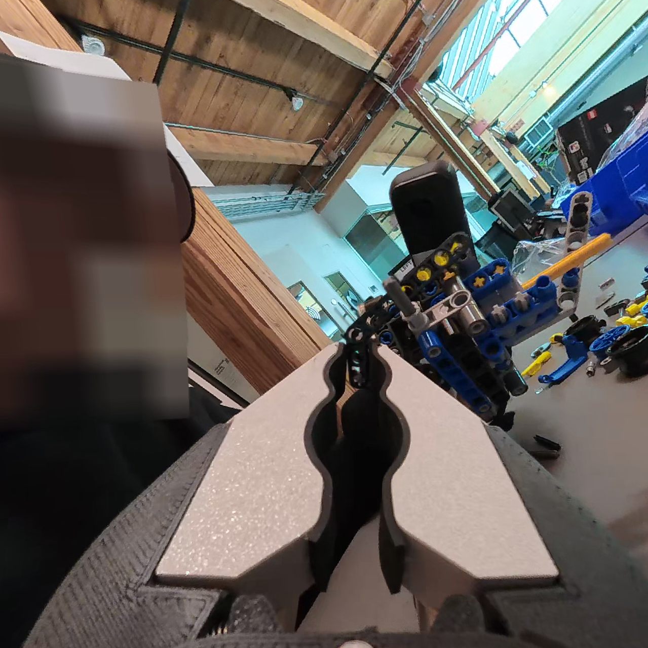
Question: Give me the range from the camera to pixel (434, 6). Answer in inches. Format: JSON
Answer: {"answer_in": 190.6}

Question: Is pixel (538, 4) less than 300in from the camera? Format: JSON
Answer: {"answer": true}

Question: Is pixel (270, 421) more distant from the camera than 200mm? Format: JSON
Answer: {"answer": false}

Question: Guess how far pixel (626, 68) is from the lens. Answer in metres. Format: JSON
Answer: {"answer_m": 5.178}

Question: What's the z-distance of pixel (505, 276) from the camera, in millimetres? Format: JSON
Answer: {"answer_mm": 143}

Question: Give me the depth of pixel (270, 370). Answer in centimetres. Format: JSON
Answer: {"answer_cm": 100.7}

